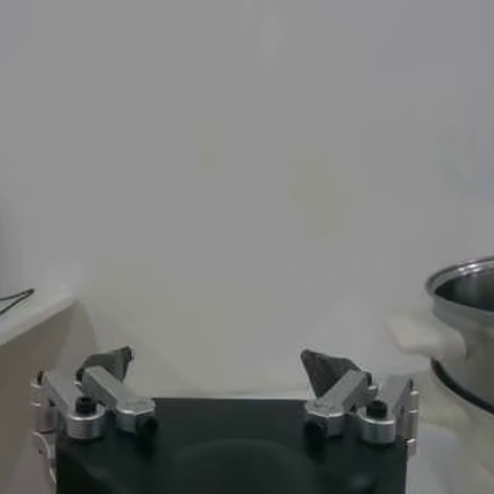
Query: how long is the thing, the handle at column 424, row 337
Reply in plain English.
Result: around 6.5 cm
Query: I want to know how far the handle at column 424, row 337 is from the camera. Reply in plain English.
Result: It's roughly 35.5 cm from the lens.
